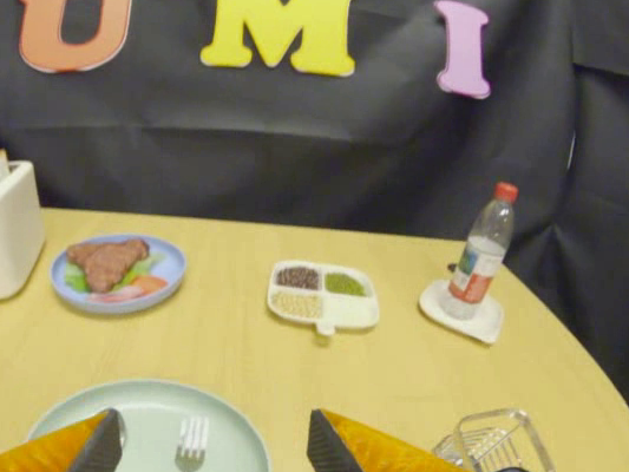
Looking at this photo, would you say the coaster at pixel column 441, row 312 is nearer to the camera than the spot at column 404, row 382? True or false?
false

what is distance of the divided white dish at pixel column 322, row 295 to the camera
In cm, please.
53.5 cm

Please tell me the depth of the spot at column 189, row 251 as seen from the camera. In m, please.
0.631 m

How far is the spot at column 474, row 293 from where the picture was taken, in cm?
52.6 cm

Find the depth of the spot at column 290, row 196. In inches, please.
36.6 in

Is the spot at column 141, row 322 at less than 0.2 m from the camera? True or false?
false

